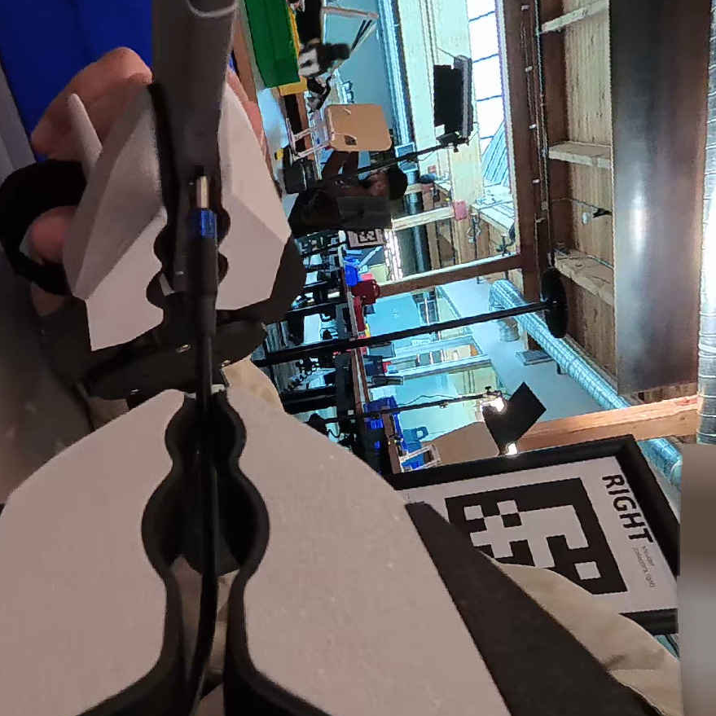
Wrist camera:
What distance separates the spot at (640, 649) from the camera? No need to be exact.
Roughly 48 centimetres from the viewpoint.
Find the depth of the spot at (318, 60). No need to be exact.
Looks like 292 centimetres.
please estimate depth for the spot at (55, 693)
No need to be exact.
I'd estimate 6 centimetres.
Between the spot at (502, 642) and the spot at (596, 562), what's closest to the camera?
The spot at (502, 642) is in front.
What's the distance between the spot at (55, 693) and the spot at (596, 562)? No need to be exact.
roughly 75 centimetres
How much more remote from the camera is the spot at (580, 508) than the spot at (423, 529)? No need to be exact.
Close to 69 centimetres.
